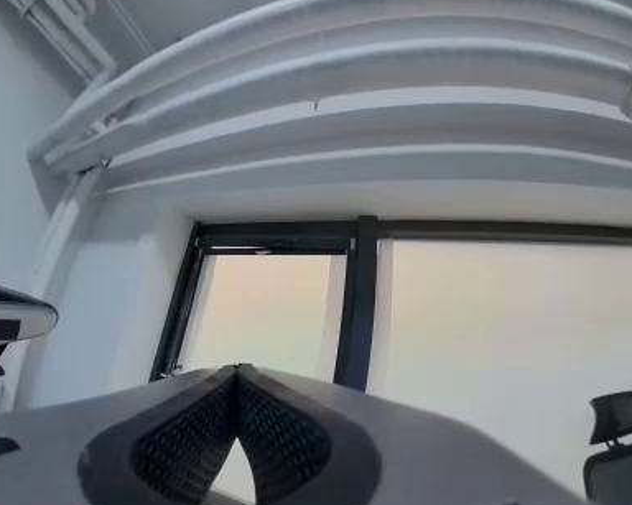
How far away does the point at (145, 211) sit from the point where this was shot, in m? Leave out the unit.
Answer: 1.088
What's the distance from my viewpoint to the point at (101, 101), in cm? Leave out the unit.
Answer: 67.8
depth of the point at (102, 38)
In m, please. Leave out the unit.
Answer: 1.049
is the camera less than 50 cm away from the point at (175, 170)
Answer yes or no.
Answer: No
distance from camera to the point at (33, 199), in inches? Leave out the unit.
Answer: 37.3
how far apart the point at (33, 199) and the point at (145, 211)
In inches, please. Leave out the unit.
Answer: 38.6
